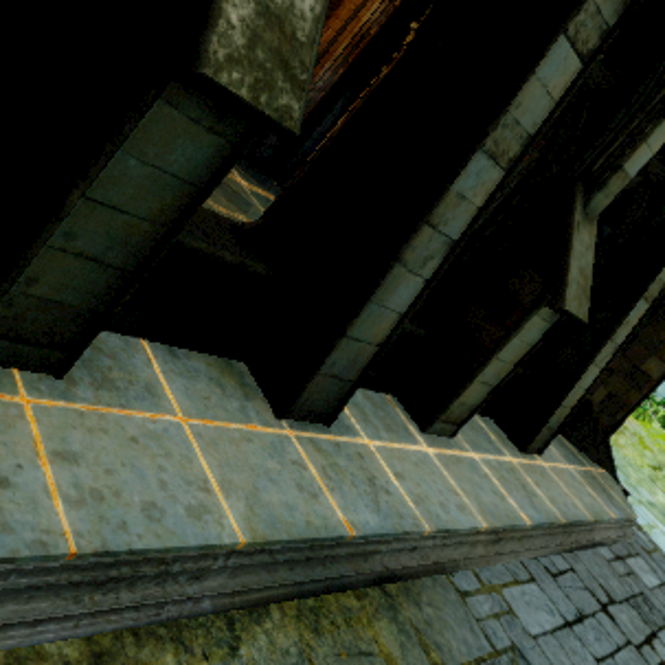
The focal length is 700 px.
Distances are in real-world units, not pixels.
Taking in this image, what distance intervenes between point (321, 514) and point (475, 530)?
2.28 metres

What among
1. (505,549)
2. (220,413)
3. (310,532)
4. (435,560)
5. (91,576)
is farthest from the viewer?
(505,549)

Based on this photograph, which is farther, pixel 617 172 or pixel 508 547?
pixel 508 547

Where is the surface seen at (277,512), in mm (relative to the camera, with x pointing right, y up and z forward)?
(-339, -1102, 4810)

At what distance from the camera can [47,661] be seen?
3371 mm

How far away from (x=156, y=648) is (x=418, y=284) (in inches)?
126

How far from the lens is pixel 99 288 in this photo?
397cm

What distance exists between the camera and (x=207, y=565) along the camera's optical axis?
421 cm

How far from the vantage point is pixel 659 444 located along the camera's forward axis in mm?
18150

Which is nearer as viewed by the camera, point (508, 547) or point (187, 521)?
point (187, 521)

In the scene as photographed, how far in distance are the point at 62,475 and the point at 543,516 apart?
20.0 feet

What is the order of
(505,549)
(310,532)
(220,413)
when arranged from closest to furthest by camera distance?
(310,532) < (220,413) < (505,549)

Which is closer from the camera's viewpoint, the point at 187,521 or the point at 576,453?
the point at 187,521

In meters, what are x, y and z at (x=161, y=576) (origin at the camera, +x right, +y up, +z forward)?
(-0.87, -1.20, 3.95)

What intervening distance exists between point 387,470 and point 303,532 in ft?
5.64

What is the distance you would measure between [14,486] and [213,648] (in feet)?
4.51

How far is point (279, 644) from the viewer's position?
4422 mm

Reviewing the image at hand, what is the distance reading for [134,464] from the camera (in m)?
4.19

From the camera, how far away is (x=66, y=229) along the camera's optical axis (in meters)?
3.58

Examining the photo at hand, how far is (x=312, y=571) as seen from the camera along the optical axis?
16.4ft

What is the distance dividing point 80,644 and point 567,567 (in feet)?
21.1

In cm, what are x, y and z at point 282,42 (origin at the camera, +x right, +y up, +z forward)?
(-26, 149, 340)

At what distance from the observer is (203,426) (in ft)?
16.2
